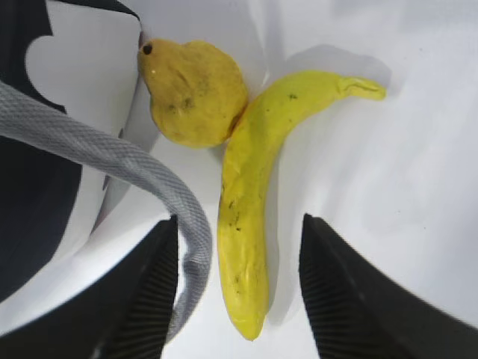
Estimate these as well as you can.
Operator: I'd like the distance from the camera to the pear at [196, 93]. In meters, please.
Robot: It's roughly 0.229 m from the lens.
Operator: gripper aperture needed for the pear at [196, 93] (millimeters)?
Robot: Close to 64 mm.
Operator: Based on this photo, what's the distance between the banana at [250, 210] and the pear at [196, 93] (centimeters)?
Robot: ~8.3 cm
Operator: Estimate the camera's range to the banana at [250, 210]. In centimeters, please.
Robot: 24.1 cm or so.
